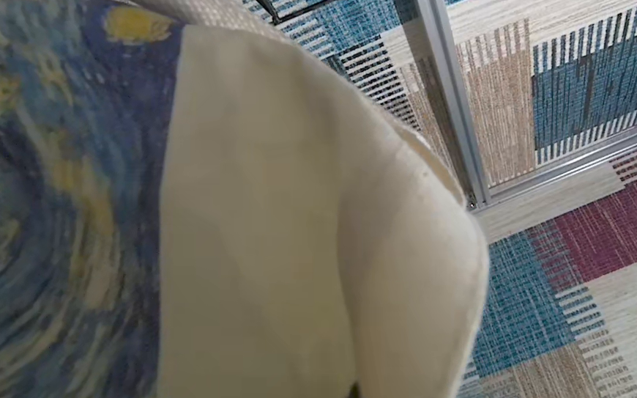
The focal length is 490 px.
From the lens, pixel (456, 14) is about 57.5 cm away.
Seen from the camera, pixel (556, 18) lies at a depth of 60.9 cm.
Ranking pixel (635, 190) and pixel (170, 35) by depth, the farther comes out as pixel (635, 190).
Out of pixel (495, 71) and pixel (94, 89), closest to the camera is pixel (94, 89).
Pixel (526, 344) has a depth from the camera of 93.6 cm.
In the real scene, pixel (556, 18) and pixel (526, 344) are separated by 59.1 cm, point to point.
